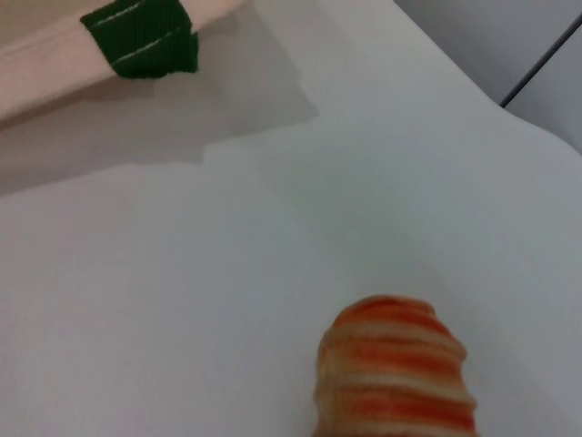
[INFO] distance camera to the point at (x=223, y=71): 30.3 cm
[INFO] distance camera to the point at (x=135, y=396): 20.8 cm
[INFO] distance camera to the point at (x=386, y=250): 27.2 cm
[INFO] distance camera to the point at (x=123, y=67): 23.5 cm
[INFO] distance camera to the point at (x=439, y=201): 29.8 cm
[INFO] distance camera to the point at (x=321, y=187): 28.2 cm
[INFO] the point at (x=143, y=127) distance from lens: 27.1 cm
[INFO] the point at (x=439, y=201) / the point at (x=123, y=67) distance: 17.2 cm
